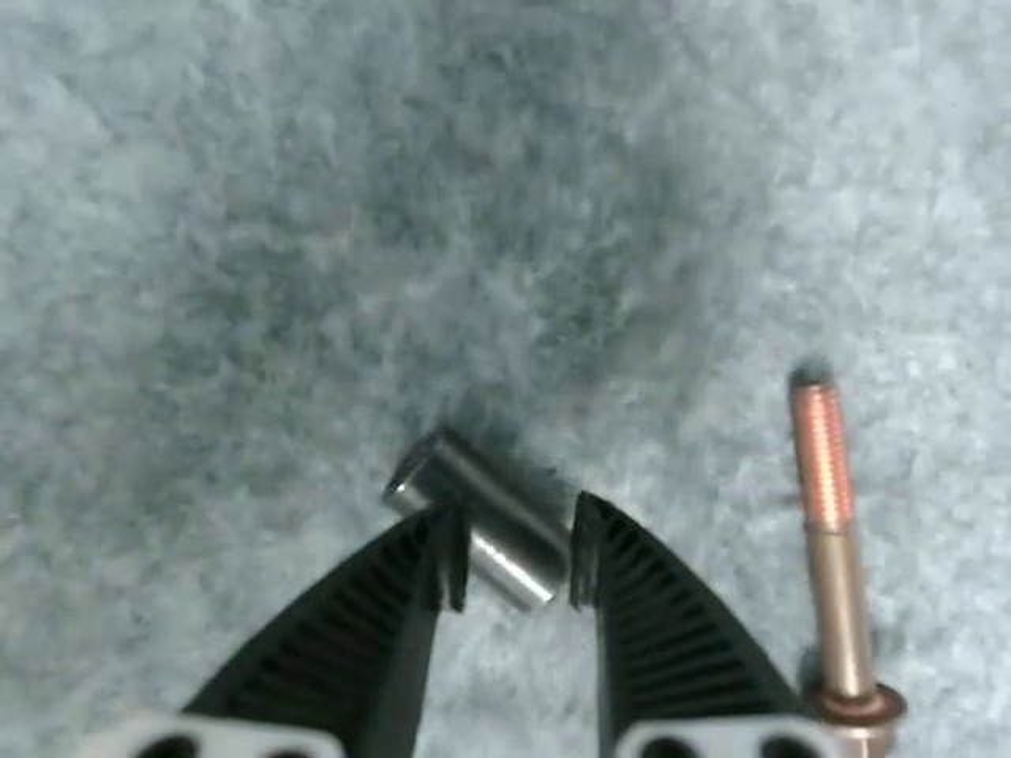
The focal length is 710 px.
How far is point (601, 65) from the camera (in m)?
0.129
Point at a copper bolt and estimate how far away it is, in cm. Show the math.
Pixel: (833, 545)
Endpoints: (791, 375), (863, 721)
Span in pixels = sqrt((863 - 791)^2 + (721 - 375)^2) = 353 px
Physical span: about 6.8 cm
Depth = focal length * physical span / span in pixels = 710 * 6.8 / 353 = 13.7 cm
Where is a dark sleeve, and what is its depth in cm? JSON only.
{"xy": [476, 509], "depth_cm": 12.3}
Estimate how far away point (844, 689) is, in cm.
14.0
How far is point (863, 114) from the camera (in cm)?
13.9
